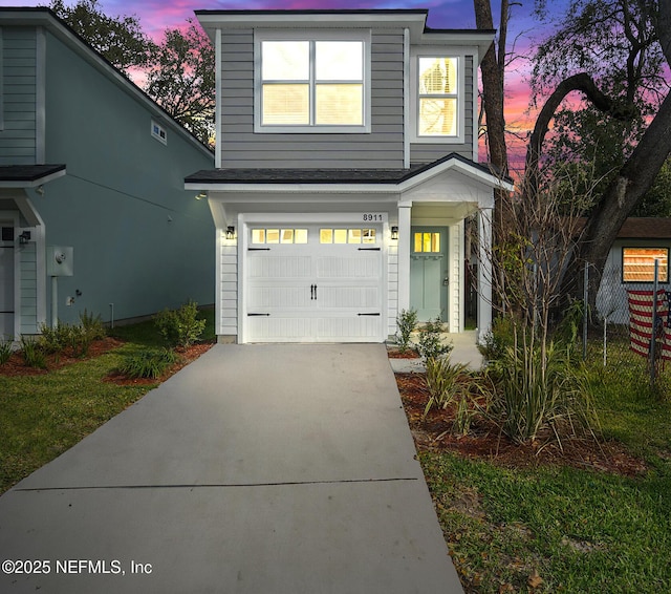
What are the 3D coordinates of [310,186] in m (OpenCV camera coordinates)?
(-0.43, -1.91, 8.88)

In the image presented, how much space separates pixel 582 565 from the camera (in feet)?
9.20

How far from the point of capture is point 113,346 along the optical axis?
1003 centimetres

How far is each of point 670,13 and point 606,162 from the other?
6433 millimetres

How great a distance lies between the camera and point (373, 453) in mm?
4438

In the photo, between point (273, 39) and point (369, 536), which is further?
point (273, 39)

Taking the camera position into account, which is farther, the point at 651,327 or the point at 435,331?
the point at 435,331

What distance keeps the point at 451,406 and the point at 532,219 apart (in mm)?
2158

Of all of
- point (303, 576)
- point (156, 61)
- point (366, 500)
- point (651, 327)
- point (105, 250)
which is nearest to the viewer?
point (303, 576)

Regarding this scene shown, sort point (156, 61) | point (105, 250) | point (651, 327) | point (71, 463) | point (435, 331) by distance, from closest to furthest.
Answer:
point (71, 463)
point (651, 327)
point (435, 331)
point (105, 250)
point (156, 61)

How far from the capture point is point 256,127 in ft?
31.5

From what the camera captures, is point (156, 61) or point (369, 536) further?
point (156, 61)

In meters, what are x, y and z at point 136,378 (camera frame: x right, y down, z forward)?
(-2.76, 1.13, 7.12)

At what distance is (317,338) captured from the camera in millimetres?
9586

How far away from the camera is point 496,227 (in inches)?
435

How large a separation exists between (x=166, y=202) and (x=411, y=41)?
899cm

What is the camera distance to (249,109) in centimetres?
962

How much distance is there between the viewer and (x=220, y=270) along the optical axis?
951 centimetres

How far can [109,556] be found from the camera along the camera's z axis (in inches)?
117

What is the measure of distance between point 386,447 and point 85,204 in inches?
385

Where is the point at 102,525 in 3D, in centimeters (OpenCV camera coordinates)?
(-150, 146, 329)

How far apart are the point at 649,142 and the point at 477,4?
19.2ft

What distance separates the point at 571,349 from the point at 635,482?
11.8 ft
